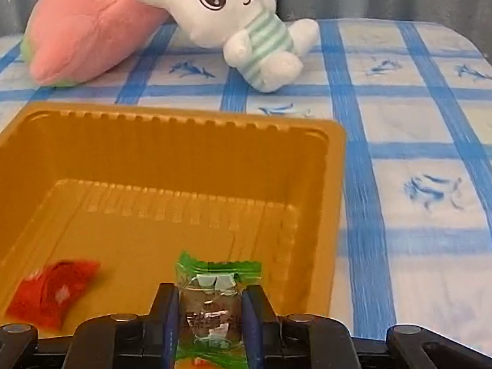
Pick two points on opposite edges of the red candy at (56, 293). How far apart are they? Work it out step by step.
Real span ≈ 3.5 cm
Opposite edges: (30, 275), (73, 305)
Span in the image = √((73 - 30)² + (305 - 275)²) = 52 px
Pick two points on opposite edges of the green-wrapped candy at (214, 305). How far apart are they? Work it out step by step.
Real span ≈ 3.0 cm
Opposite edges: (209, 364), (219, 262)
Span in the image = √((219 - 209)² + (364 - 262)²) = 102 px
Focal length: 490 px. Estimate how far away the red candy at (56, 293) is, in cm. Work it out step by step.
Depth = focal length · real span / span in the image = 490 · 3.5 / 52 = 33.0 cm
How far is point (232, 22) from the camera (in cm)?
47.1
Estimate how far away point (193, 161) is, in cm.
38.1
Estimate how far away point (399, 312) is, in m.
0.296
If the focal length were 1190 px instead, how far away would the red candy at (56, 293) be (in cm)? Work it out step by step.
Depth = focal length · real span / span in the image = 1190 · 3.5 / 52 = 80.1 cm
